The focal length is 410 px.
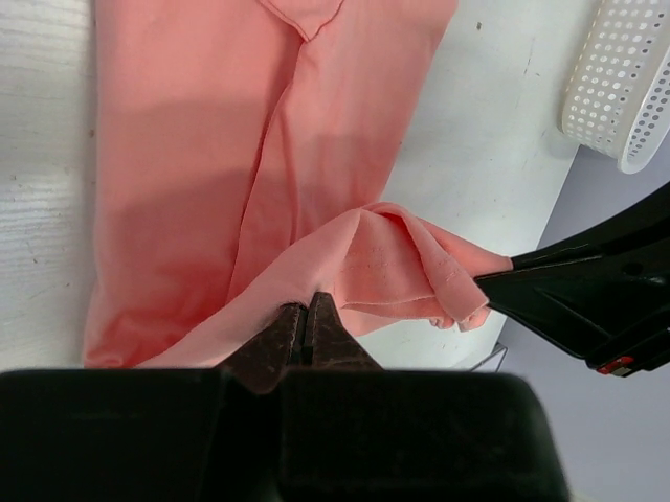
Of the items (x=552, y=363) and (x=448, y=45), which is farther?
(x=552, y=363)

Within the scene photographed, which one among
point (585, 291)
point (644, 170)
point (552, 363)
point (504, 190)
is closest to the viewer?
point (585, 291)

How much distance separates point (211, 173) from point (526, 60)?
0.346m

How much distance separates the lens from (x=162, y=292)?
21.9 centimetres

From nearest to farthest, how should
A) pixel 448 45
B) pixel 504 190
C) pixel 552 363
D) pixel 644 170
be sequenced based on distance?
pixel 448 45, pixel 504 190, pixel 644 170, pixel 552 363

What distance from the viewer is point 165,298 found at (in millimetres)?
222

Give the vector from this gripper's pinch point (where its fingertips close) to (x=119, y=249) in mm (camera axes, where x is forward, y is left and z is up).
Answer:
(45, 93, 19)

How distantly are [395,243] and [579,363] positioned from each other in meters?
0.697

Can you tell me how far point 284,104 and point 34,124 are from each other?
0.114 m

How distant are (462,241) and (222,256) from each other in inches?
5.45

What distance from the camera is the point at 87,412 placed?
3.3 centimetres

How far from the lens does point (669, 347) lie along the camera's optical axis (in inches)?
8.37

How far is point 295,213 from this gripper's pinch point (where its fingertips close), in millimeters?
112

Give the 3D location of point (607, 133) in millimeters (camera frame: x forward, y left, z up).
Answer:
(465, -321, 139)

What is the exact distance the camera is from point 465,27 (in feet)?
1.018

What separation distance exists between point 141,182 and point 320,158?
108 millimetres

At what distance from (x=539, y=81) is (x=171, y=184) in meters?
0.412

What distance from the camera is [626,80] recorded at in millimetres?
434

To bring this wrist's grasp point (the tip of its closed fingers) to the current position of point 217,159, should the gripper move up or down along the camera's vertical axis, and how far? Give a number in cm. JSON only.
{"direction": "up", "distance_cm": 6.5}

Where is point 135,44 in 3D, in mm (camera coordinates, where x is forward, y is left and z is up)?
(167, 79, 87)

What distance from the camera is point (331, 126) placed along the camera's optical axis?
25.3 cm

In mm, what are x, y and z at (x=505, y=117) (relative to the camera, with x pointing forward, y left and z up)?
(416, -182, 140)

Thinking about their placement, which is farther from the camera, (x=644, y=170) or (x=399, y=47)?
(x=644, y=170)

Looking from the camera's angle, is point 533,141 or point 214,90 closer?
point 214,90

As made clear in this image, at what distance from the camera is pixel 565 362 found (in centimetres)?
75.1

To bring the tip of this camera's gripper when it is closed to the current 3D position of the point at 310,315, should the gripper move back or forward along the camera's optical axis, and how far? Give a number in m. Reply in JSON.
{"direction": "back", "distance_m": 0.031}

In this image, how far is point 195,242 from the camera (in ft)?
0.731
